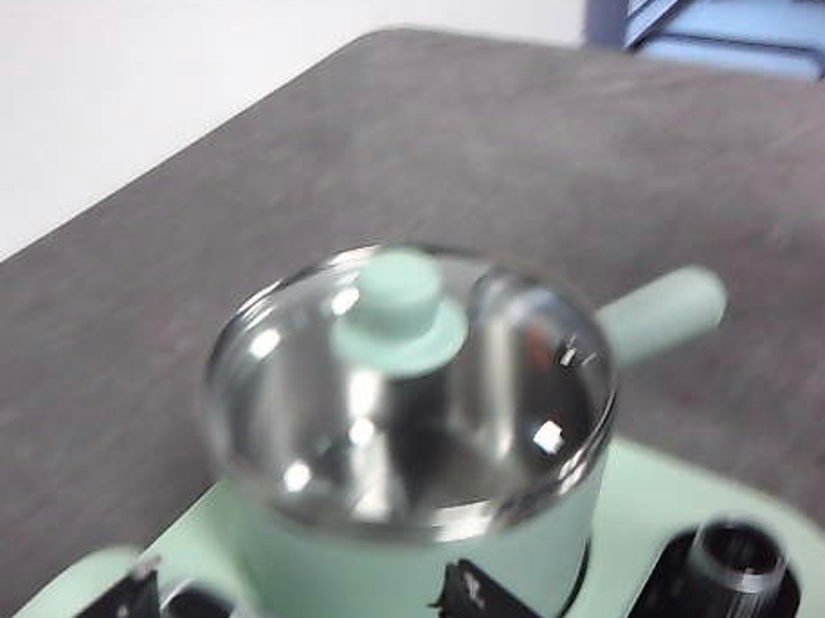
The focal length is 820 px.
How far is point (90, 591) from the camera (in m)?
0.33
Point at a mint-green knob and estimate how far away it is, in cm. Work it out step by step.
Location: (402, 328)
Edges: (380, 370), (434, 260)
Apparent size = √((434 - 380)² + (370 - 260)²) = 123 px
True size ≈ 4.5 cm
Depth = focal length · true size / apparent size = 820 · 4.5 / 123 = 30.0 cm
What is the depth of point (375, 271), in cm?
29.8
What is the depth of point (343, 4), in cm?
93.9
